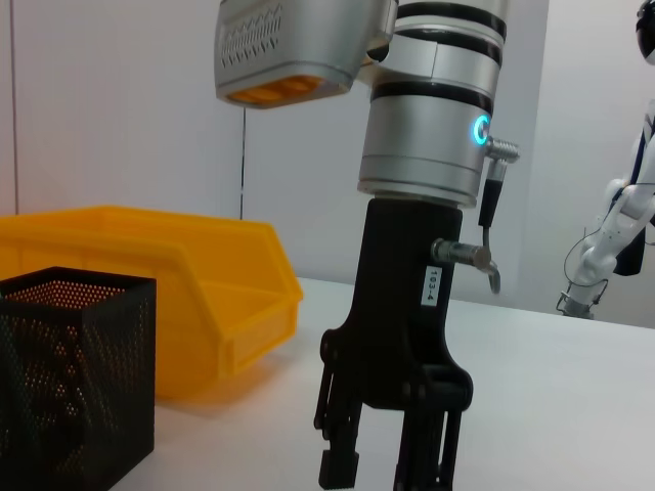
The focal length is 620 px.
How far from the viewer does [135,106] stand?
0.669 metres

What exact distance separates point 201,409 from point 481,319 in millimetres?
369

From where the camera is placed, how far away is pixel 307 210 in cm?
86.7

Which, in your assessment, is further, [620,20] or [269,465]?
[620,20]

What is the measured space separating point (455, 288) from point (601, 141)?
1.568 m

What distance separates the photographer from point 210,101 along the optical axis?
2.618ft

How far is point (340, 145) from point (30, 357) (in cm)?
59.3

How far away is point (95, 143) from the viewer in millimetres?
619

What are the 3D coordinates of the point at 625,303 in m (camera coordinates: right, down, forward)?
(1.137, 0.206, 2.349)

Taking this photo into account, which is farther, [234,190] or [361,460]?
[234,190]

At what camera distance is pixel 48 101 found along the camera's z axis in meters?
0.561

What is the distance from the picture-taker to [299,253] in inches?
34.52

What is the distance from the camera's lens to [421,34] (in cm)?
23.7

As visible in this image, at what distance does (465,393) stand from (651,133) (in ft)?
5.954

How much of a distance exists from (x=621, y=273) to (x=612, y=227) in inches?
7.60

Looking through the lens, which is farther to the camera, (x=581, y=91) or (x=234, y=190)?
(x=581, y=91)

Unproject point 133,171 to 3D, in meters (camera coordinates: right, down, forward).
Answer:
(-0.202, -0.083, 0.675)

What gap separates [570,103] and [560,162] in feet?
0.642

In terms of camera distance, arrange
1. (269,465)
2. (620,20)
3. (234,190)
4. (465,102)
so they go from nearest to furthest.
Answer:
(465,102) → (269,465) → (234,190) → (620,20)

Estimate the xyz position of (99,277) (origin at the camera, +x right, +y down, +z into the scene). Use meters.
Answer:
(-0.130, 0.017, 0.370)

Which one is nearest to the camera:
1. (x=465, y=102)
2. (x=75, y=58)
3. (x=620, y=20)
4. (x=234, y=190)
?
(x=465, y=102)

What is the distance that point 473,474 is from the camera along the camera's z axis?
37.7 cm

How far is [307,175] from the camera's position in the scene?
0.861 metres
